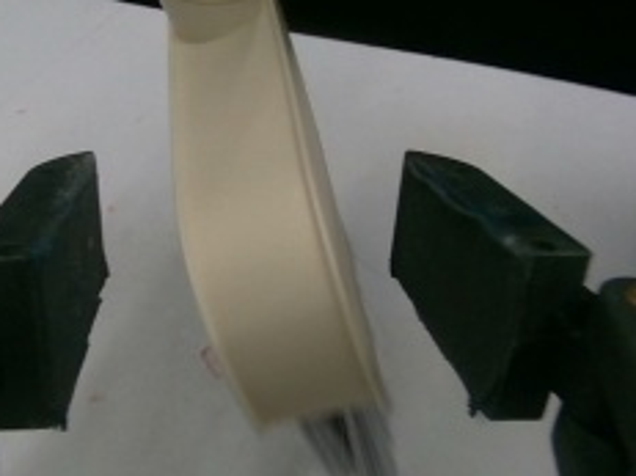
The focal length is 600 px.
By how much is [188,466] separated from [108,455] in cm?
2.8

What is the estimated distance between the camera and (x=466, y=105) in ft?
1.18

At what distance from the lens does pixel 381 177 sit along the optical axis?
0.31 metres

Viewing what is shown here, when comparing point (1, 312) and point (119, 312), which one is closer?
point (1, 312)

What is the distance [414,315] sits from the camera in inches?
9.91

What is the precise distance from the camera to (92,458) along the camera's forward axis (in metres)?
0.20

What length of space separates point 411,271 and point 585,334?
0.111ft

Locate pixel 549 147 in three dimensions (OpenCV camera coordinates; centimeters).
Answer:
(11.9, -4.8, 33.6)

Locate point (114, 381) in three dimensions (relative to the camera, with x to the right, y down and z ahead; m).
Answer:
(-0.077, 0.054, 0.216)

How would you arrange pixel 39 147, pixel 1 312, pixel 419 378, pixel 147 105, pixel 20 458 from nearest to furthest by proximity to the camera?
pixel 1 312 → pixel 20 458 → pixel 419 378 → pixel 39 147 → pixel 147 105

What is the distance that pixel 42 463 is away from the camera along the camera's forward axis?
0.628 feet

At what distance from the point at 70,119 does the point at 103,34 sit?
4.02 inches

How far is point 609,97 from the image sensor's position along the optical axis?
14.81 inches

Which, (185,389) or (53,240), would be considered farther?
(185,389)

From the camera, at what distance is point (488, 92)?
37.2cm

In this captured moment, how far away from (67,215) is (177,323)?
6.11 inches

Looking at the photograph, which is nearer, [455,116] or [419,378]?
[419,378]

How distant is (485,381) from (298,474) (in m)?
0.13

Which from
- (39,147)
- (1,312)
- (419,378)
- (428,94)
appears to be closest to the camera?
(1,312)

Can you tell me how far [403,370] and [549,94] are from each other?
0.22 m

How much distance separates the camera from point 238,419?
21.1cm

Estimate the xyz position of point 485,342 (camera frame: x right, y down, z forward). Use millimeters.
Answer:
(24, 15, 92)

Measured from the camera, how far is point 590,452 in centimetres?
8.0
